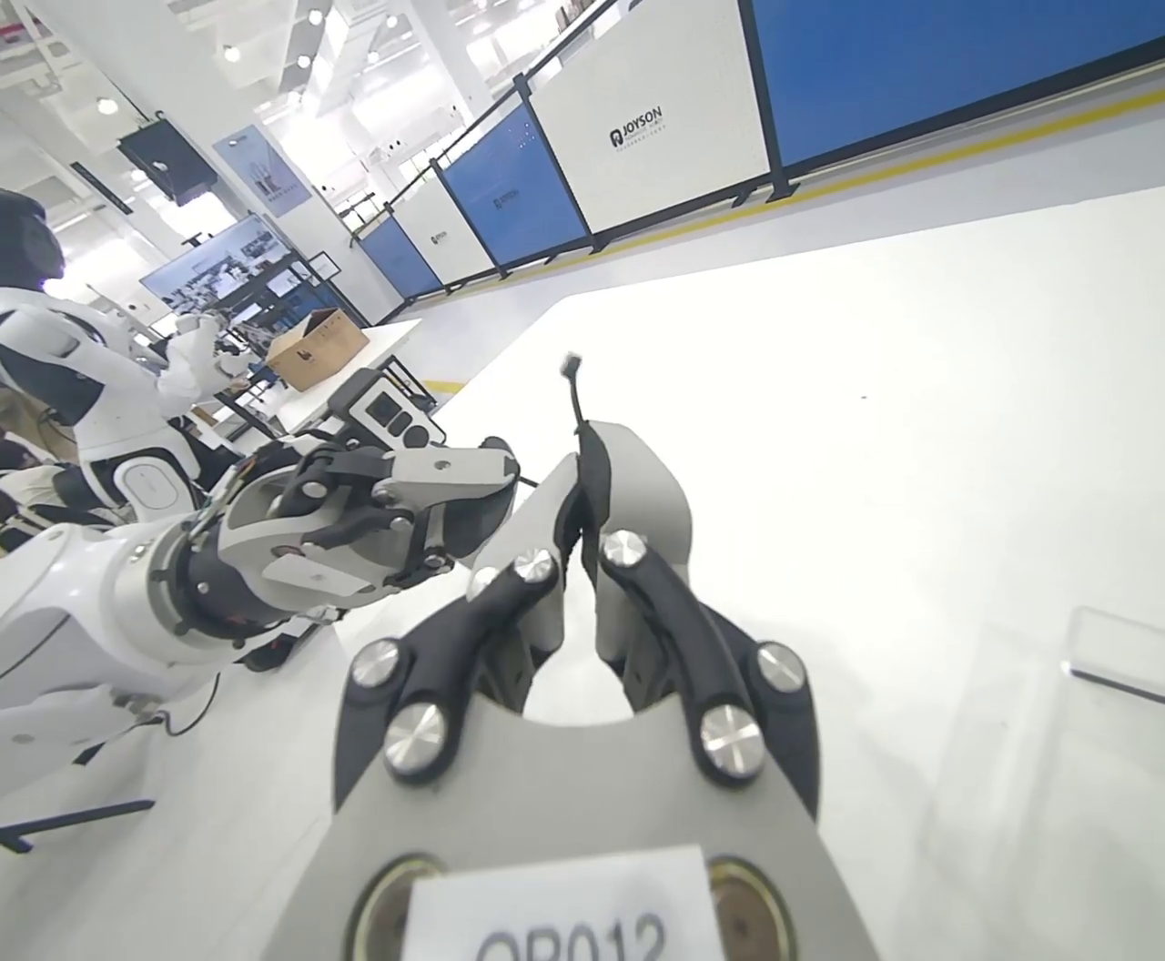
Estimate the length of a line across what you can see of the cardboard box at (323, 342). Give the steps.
Physical span ≈ 36.0 cm
Edges: (277, 374), (353, 322)
Span in the image = sqrt((353 - 277)^2 + (374 - 322)^2) = 92 px
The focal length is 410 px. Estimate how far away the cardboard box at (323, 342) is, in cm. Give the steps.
Distance = focal length * physical span / span in the image = 410 * 36.0 / 92 = 160.4 cm
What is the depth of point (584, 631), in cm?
25.6
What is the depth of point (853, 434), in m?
0.26
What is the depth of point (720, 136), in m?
2.00
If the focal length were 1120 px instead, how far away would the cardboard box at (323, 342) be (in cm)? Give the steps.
Distance = focal length * physical span / span in the image = 1120 * 36.0 / 92 = 438.3 cm
